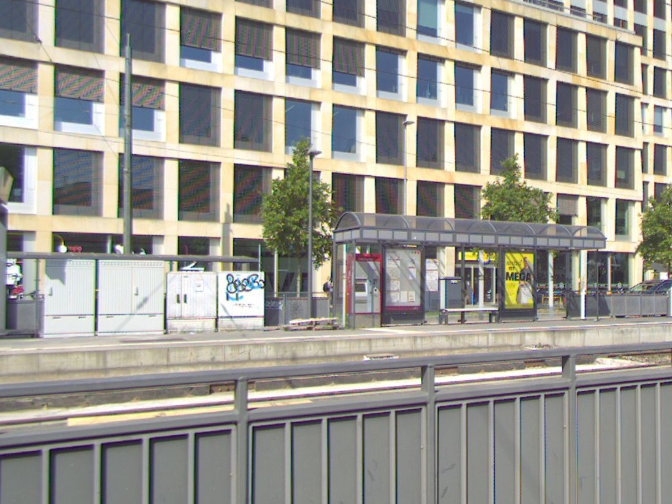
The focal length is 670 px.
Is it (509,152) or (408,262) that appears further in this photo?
(509,152)

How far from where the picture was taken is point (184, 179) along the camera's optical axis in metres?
35.4

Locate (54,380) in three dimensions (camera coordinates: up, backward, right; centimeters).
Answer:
(-189, -1104, -425)

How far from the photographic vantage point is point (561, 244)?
21.6 m

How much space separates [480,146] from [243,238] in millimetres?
15813

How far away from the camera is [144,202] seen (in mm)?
34539

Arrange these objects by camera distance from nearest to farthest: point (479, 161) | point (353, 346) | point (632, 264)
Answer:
1. point (353, 346)
2. point (479, 161)
3. point (632, 264)

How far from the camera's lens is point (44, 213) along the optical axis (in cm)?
3269

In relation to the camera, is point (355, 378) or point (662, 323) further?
point (662, 323)

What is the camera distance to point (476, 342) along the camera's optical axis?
49.8ft

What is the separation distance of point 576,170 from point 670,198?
7113 mm

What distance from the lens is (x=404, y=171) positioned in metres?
39.7

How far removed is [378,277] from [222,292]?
4318 millimetres

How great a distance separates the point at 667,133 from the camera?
63793 millimetres

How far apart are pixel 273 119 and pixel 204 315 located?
21450 millimetres

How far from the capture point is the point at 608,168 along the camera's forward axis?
46259mm

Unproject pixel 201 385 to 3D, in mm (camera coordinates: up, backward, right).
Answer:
(-1926, -10466, -1975)

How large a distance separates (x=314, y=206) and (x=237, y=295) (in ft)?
42.1

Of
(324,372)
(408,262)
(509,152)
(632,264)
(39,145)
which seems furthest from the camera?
(632,264)

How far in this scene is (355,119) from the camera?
3908 centimetres

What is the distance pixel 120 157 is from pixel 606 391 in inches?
1016

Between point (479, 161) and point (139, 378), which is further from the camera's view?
point (479, 161)

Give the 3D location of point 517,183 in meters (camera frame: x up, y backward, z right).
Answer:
(3.55, -34.93, 9.67)
